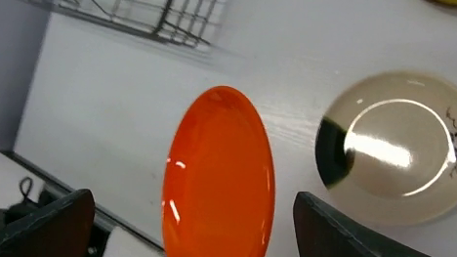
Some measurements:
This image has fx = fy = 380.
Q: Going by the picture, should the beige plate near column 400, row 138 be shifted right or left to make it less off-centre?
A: left
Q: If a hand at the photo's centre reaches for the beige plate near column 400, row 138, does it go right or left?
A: right
